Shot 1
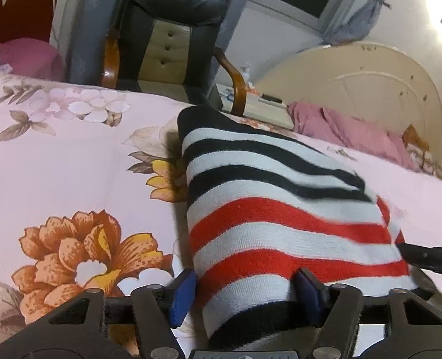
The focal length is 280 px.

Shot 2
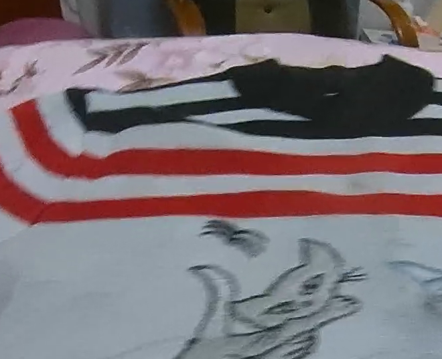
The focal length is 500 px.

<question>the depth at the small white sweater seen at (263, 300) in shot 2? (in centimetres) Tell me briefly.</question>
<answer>The depth is 20.3 cm.</answer>
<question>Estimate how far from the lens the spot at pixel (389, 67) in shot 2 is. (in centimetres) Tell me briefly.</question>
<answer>About 38.5 cm.</answer>
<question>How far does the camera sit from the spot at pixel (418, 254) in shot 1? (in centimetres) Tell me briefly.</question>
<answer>The depth is 19.5 cm.</answer>
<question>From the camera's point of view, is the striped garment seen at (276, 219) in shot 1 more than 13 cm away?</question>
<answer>yes</answer>
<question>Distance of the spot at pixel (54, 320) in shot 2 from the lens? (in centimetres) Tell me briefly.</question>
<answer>It's 19.5 cm away.</answer>
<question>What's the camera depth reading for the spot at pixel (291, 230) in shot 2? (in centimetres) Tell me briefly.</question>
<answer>Around 24.1 cm.</answer>
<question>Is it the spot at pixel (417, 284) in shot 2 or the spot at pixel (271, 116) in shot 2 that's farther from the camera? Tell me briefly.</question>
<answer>The spot at pixel (271, 116) in shot 2.</answer>
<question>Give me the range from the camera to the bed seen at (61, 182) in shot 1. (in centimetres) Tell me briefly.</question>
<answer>It's about 18.1 cm away.</answer>
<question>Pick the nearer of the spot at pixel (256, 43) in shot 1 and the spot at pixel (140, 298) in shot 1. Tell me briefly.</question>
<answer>The spot at pixel (140, 298) in shot 1 is closer.</answer>
